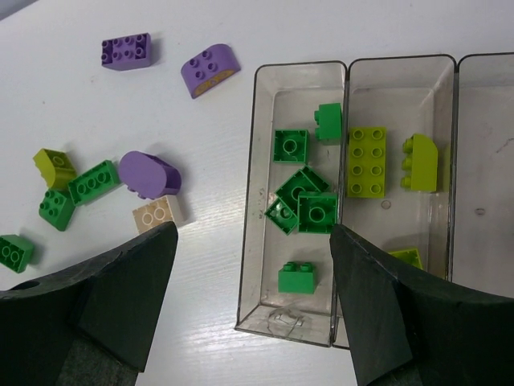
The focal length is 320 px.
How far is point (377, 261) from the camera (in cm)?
9.5
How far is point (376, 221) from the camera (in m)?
0.30
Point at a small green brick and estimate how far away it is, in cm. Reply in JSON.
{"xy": [100, 178], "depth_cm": 37.6}
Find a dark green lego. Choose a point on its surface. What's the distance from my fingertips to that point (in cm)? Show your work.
Where the fingertips would meet: at (252, 230), depth ≈ 14.9 cm
Dark green lego: at (291, 142), depth ≈ 30.5 cm
Forward = object depth - fingertip depth = 30.5 - 14.9 = 15.6 cm
Right of the fingertips ≈ 3.3 cm
Down from the fingertips ≈ -6.5 cm
Distance = √(forward² + right² + down²) = √(15.6² + 3.3² + (-6.5)²) = 17.2 cm
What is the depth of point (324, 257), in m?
0.31
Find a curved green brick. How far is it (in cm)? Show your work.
Location: (420, 162)
Edges: (418, 190), (420, 134)
Apparent span = √((420 - 418)² + (190 - 134)²) = 56 px
Physical span ≈ 4.6 cm
Depth = focal length · physical span / apparent span = 320 · 4.6 / 56 = 26.3 cm
